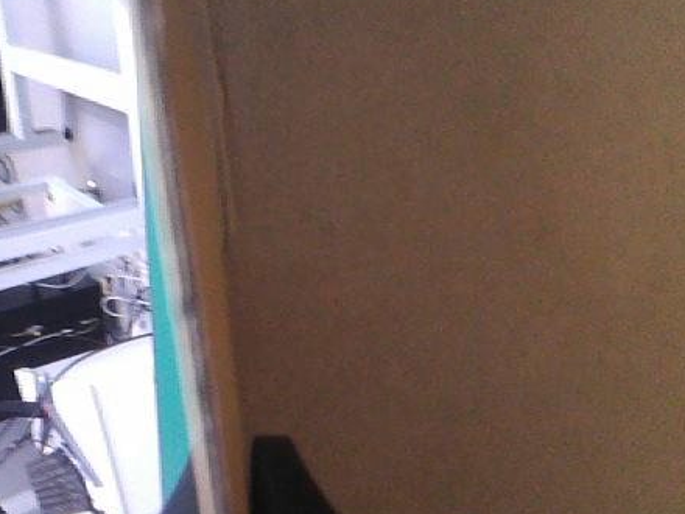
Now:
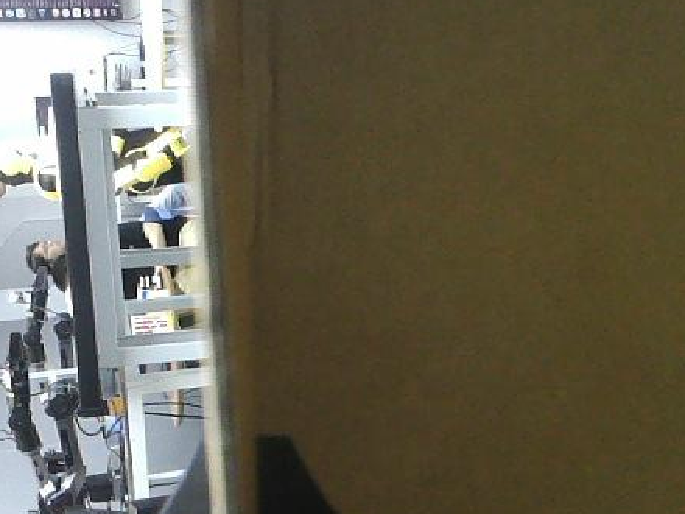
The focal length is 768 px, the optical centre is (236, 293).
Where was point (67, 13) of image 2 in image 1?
out of view
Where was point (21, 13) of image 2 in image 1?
out of view
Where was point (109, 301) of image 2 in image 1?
out of view
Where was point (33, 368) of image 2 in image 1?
out of view
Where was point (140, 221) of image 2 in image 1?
out of view
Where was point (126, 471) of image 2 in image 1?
out of view
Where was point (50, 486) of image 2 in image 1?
out of view
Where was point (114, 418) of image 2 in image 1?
out of view
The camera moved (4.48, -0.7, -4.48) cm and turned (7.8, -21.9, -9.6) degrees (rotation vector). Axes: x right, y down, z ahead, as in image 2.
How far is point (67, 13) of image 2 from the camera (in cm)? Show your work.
Match in image 1: out of view, so can't triangulate
Depth ≈ 422.9 cm
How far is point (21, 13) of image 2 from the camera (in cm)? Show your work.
Match in image 1: out of view, so can't triangulate
Depth ≈ 421.0 cm
